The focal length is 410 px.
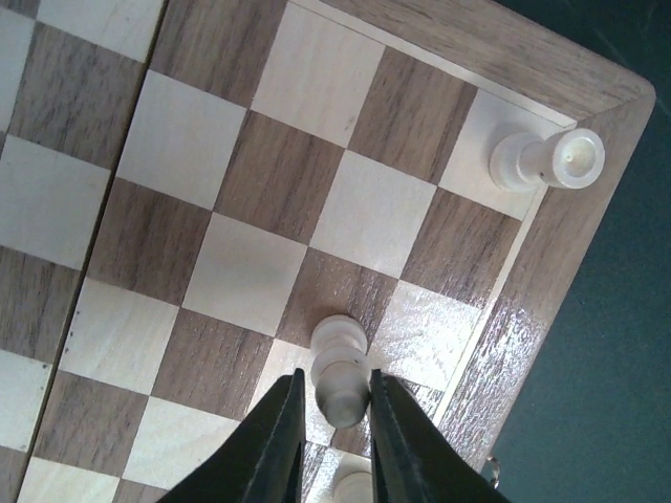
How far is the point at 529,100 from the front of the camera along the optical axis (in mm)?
121

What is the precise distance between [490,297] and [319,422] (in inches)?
2.71

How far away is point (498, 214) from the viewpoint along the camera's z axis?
0.417 feet

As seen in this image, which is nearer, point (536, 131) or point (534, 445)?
point (536, 131)

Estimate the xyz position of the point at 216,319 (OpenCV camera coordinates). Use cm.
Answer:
(-3.7, 2.0, 12.5)

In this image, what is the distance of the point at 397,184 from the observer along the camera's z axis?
122mm

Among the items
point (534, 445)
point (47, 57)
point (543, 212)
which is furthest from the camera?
point (534, 445)

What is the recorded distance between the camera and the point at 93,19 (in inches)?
4.23

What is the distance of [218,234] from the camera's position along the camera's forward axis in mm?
120

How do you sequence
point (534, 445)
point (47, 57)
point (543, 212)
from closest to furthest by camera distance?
point (47, 57), point (543, 212), point (534, 445)

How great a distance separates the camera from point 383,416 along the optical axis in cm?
7.3

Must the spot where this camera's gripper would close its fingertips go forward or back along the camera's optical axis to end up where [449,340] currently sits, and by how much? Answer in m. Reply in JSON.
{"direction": "forward", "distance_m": 0.037}

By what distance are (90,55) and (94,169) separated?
3.0 cm

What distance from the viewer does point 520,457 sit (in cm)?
17.1

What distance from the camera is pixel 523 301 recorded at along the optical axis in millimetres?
133

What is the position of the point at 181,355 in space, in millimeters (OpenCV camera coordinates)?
(-48, 31, 126)

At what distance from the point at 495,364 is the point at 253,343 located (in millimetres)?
80

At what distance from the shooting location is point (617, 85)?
12.3cm

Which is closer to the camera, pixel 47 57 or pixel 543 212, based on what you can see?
pixel 47 57

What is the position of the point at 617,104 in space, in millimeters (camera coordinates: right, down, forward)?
(85, -46, 124)

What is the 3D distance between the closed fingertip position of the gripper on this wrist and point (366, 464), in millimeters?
58

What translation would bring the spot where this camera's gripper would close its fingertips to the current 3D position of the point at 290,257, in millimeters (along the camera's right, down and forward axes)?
(-14, -32, 28)

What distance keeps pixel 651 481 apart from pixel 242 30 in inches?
9.41

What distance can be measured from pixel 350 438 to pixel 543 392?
0.280 ft

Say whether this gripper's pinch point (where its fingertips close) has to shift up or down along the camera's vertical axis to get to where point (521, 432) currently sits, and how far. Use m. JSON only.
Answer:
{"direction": "down", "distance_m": 0.041}

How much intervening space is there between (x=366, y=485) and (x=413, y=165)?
10.4 centimetres
